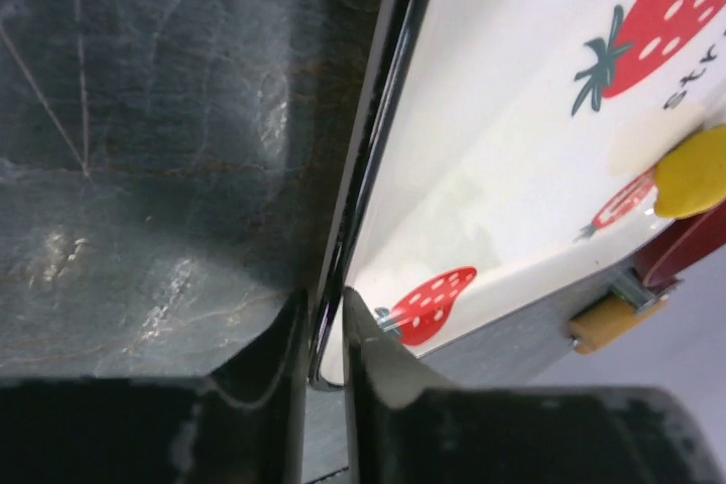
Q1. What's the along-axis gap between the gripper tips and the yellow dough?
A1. 3.2 inches

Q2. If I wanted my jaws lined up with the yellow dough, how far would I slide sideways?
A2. right: 7.2 inches

